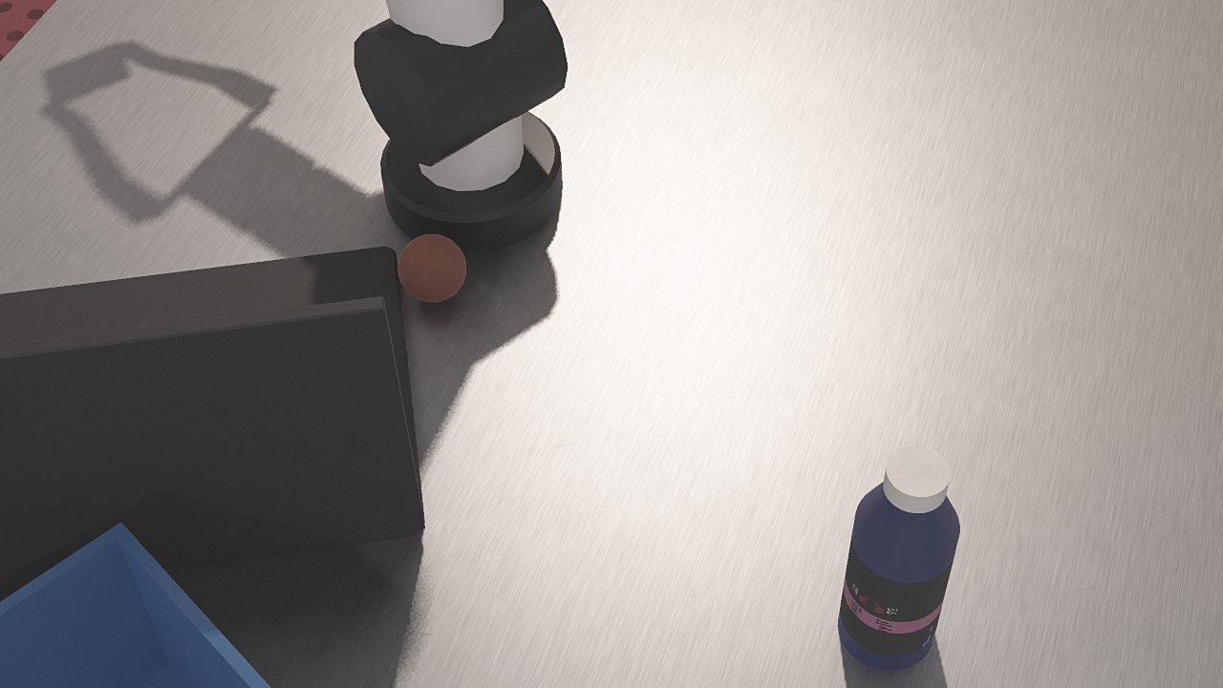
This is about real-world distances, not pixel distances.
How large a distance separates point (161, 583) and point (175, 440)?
79 millimetres

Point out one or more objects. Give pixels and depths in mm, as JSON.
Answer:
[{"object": "laptop", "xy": [208, 414], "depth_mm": 802}, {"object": "bottle", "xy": [899, 562], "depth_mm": 794}]

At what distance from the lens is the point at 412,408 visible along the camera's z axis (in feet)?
3.202

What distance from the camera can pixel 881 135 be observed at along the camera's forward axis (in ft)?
3.749

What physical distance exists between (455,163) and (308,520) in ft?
0.869

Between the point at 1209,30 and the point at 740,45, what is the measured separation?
1.126ft

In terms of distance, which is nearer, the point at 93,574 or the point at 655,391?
the point at 93,574

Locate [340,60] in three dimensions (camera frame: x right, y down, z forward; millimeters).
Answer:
(-197, -206, 1205)

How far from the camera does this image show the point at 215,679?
79.0 centimetres

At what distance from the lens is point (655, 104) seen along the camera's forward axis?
1168 millimetres

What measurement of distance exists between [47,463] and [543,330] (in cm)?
32.6

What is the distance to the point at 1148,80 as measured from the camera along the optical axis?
1176 millimetres

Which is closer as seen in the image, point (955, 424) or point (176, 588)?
point (176, 588)

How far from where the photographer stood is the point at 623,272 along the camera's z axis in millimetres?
1060

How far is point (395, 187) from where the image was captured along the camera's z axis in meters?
1.065

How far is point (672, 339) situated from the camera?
40.24 inches

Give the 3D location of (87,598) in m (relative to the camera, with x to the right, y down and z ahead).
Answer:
(-0.252, 0.122, 0.795)

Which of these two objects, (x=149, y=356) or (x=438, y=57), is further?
(x=438, y=57)
